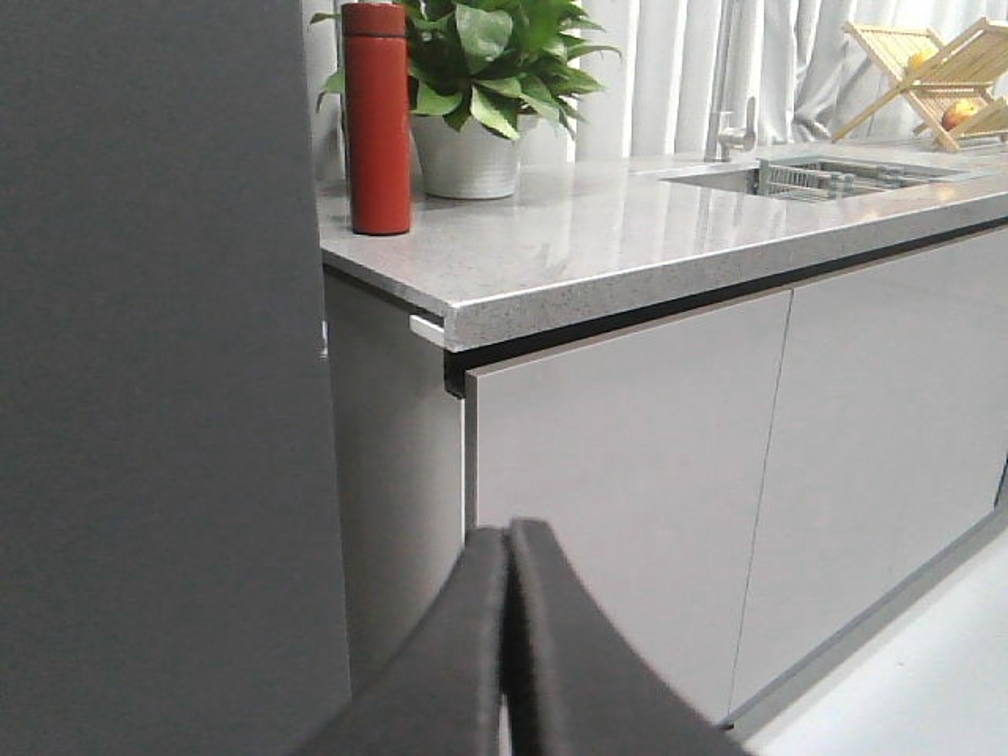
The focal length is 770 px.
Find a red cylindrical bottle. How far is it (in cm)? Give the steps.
Position in the image: (377, 114)
Endpoints: (346, 120), (409, 118)
Span in the image = sqrt((409 - 346)^2 + (120 - 118)^2) = 63 px
True span ≈ 6.6 cm
Depth = focal length * true span / span in the image = 770 * 6.6 / 63 = 80.7 cm
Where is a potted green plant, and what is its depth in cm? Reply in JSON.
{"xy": [481, 79], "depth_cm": 97.1}
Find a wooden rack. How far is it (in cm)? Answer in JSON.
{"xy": [937, 71], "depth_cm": 190.6}
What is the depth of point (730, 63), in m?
1.665
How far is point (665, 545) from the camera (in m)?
0.932
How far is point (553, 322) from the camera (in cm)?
69.5
